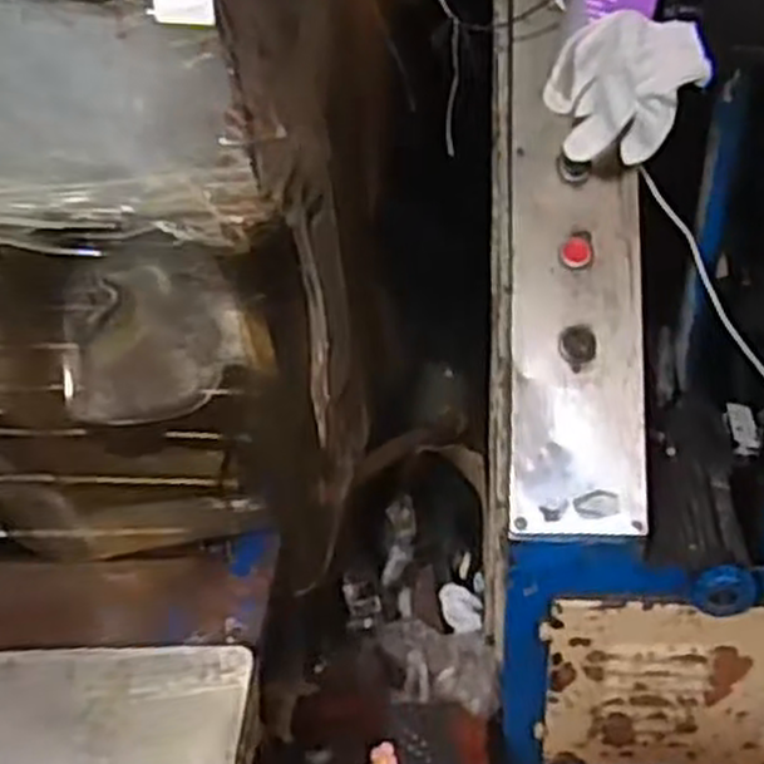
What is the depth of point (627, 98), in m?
0.815
